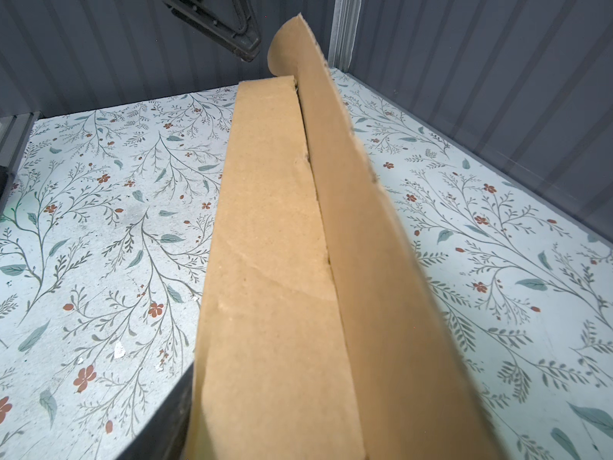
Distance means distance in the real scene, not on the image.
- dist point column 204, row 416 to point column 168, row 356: 20.1 centimetres.
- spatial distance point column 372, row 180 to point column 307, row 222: 4.2 centimetres.
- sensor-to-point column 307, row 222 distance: 11.0 centimetres.
